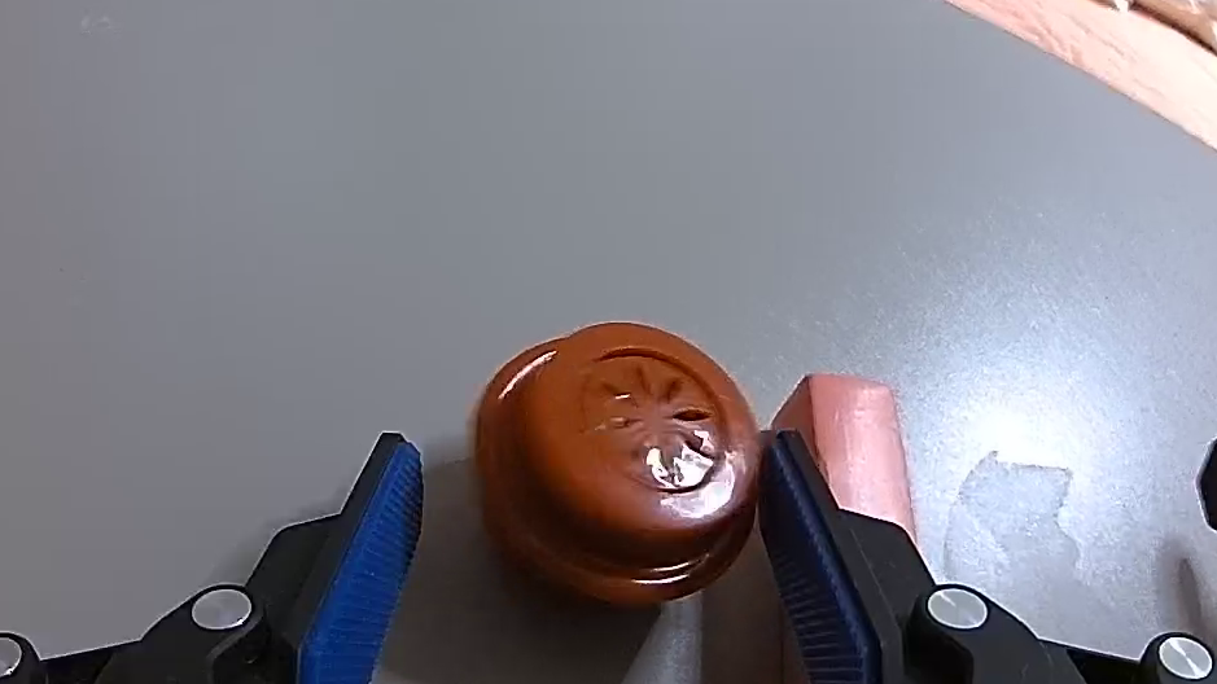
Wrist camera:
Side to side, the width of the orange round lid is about 4.0cm.
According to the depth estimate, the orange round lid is 10.6cm from the camera.
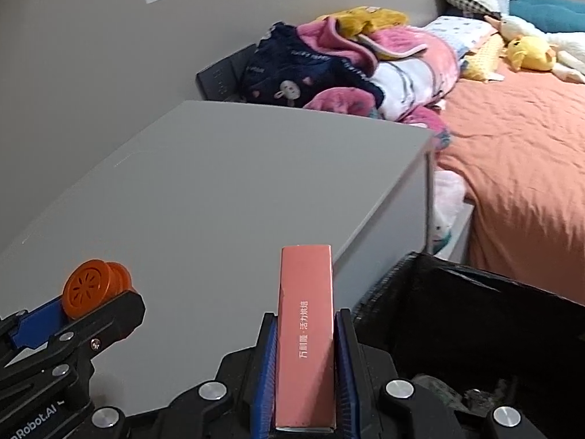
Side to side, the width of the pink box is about 1.7cm.
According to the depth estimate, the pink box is 11.7cm from the camera.
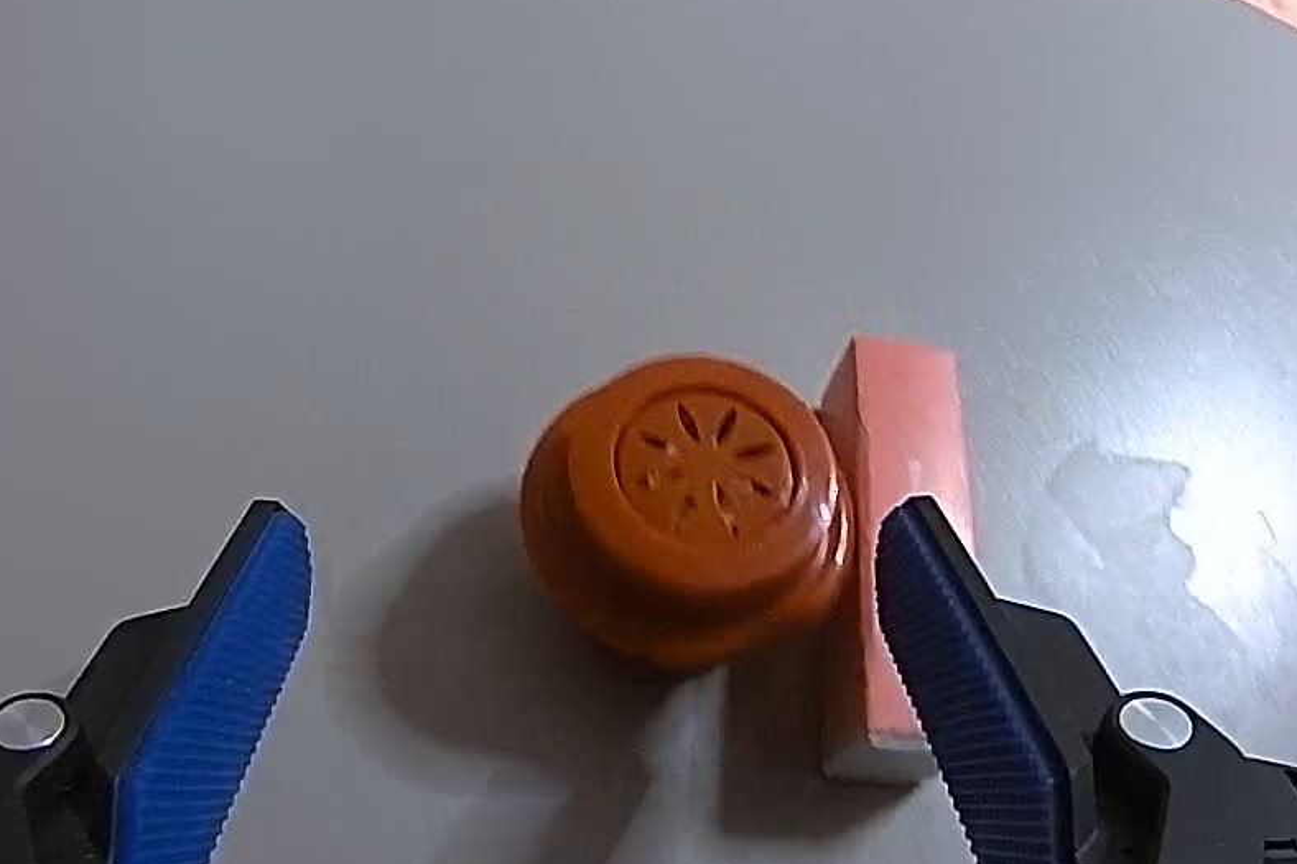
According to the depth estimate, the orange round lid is 12.5cm from the camera.
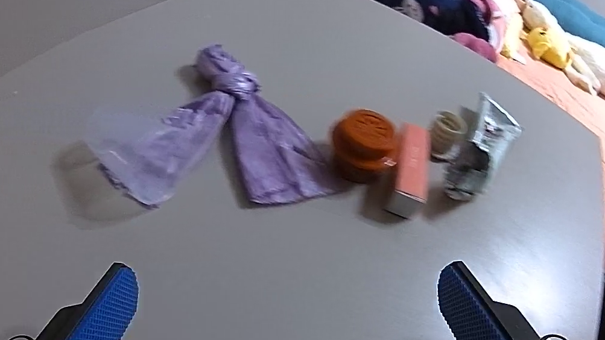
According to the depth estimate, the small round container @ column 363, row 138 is 21.5cm from the camera.
